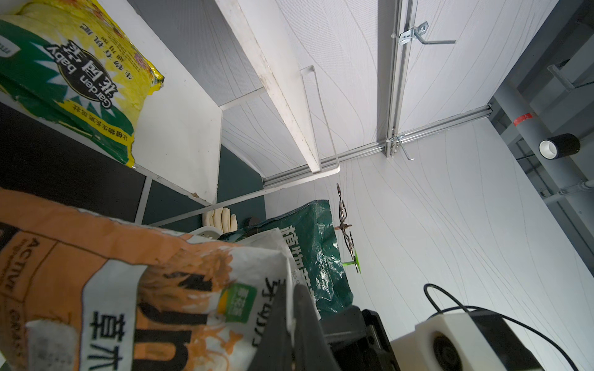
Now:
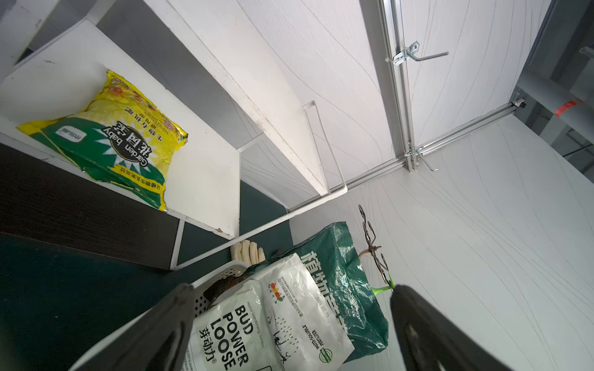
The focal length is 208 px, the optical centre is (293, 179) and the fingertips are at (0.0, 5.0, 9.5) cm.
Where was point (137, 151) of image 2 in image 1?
[97, 87]
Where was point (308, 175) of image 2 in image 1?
[305, 149]
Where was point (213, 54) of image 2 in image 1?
out of view
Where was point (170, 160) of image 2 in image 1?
[141, 106]
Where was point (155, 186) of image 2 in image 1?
[121, 135]
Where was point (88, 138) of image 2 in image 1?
[24, 55]
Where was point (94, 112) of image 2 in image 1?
[32, 18]
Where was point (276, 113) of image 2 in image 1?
[281, 71]
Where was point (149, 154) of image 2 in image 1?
[113, 93]
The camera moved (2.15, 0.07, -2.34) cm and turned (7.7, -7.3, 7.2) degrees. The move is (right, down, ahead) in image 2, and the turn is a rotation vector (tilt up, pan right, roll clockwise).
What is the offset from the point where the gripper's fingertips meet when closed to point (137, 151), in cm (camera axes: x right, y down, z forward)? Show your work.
Match in image 1: (97, 87)
Lens distortion: small
With the camera's turn undone = (97, 87) rotated by (-7.7, 7.3, -7.2) degrees = (141, 146)
Shift in y = 146 - 151 = -5 px, too small to triangulate
Depth ≈ 21.6 cm
Right of the camera ≈ -16.2 cm
Down from the camera ≈ -2.7 cm
From the fingertips = (right, down, depth) - fingertips = (-16.2, -2.7, 21.6) - (0.0, 5.0, 9.5) = (-16.2, -7.7, 12.1) cm
Would closing now pinch that exact spot? no
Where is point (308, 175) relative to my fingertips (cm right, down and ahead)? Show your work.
Match in image 1: (305, 149)
Lens distortion: small
With the camera's turn undone = (305, 149) rotated by (-7.7, 7.3, -7.2) degrees = (329, 174)
Shift in x = 329 - 308 = 21 px
Pixels from centre = 329 - 293 = 36 px
Depth = (focal length × move right - pixels from centre × move ahead) / shift = (208 × 2.15 - 36 × (-2.34)) / 21 = (447.2 - (-84.24)) / 21 = 531.44 / 21 = 25.3 cm
Right of the camera = (x - centre x) × depth / focal length = (308 - 293) × 25.3 / 208 = 1.8 cm
Down from the camera = (y - centre y) × depth / focal length = (175 - 179) × 25.3 / 208 = -0.5 cm
From the fingertips = (right, down, depth) - fingertips = (1.8, -0.5, 25.3) - (0.0, 5.0, 9.5) = (1.8, -5.5, 15.8) cm
Would closing now pinch that exact spot? no
